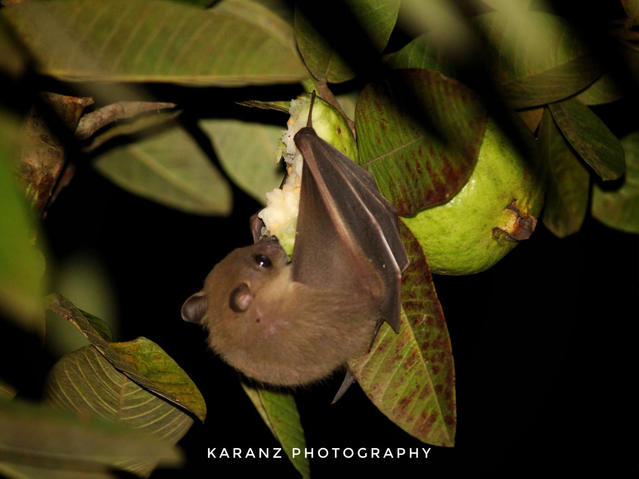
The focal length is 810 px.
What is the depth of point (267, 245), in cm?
37.0
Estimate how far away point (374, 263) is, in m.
0.34
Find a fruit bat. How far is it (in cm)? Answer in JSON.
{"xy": [312, 283], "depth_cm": 36.4}
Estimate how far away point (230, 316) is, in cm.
37.6
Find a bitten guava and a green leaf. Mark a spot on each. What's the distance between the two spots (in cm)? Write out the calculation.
Bitten guava: at (294, 160), depth ≈ 35.2 cm
Green leaf: at (413, 360), depth ≈ 32.4 cm
Difference across the image ≈ 9.6 cm
Depth difference = 35.2 − 32.4 = 2.8 cm
Straight-line distance = √(difference across the image² + depth difference²) = √(9.6² + 2.8²) = 10.0 cm
